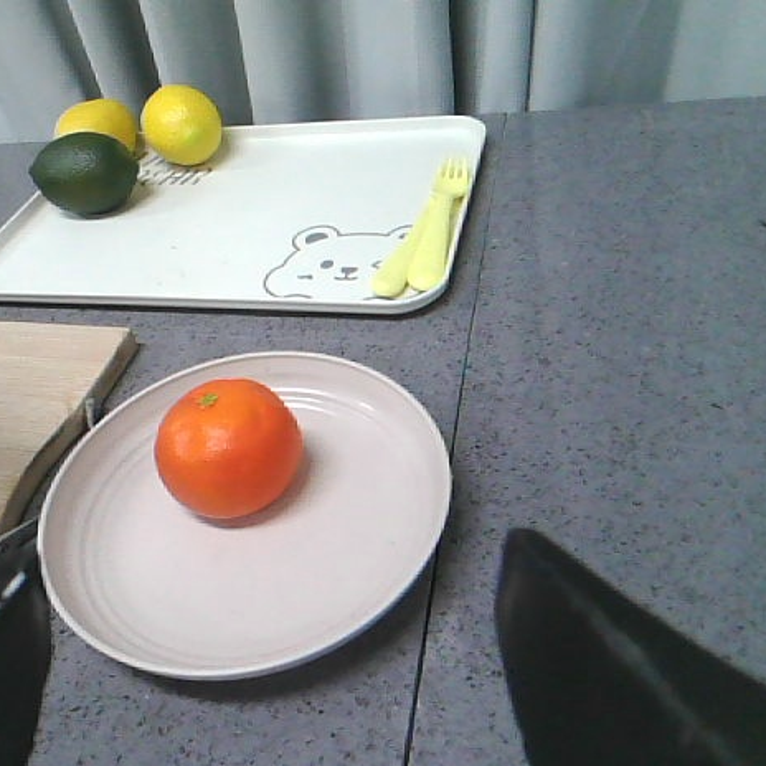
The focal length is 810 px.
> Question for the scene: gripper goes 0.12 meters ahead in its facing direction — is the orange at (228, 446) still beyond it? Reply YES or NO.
YES
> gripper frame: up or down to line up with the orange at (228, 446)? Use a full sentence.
In the end effector's frame, the vertical direction toward the orange at (228, 446) is down.
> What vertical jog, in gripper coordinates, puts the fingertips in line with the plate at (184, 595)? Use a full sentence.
The up/down offset of the plate at (184, 595) from the tool axis, in the gripper frame, is 15.2 centimeters down.
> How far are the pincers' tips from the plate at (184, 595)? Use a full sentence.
The separation between the fingertips and the plate at (184, 595) measures 26.6 centimeters.
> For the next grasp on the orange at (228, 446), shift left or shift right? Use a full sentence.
For alignment with the orange at (228, 446), the direction of travel is left.
